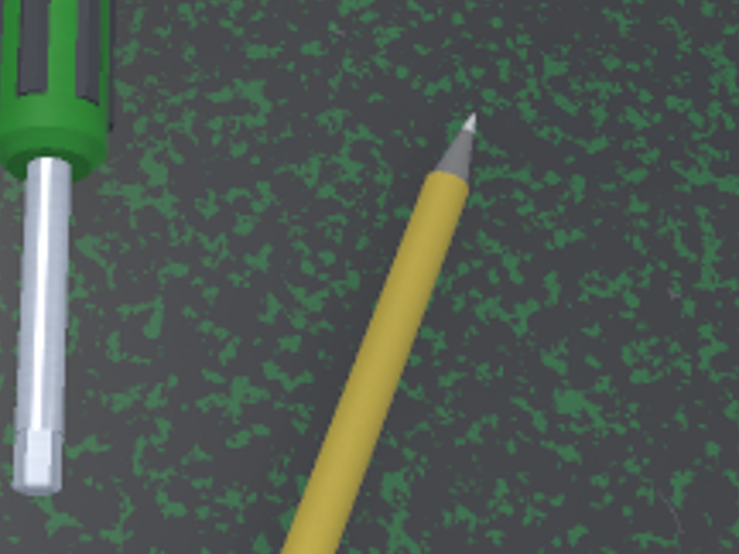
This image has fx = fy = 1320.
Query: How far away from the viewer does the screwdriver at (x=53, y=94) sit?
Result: Approximately 24.1 cm.
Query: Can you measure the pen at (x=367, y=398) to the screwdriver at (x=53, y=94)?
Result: Approximately 8.1 cm.
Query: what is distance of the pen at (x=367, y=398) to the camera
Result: Approximately 25.0 cm.
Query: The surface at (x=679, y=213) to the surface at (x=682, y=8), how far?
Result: Approximately 5.2 cm.
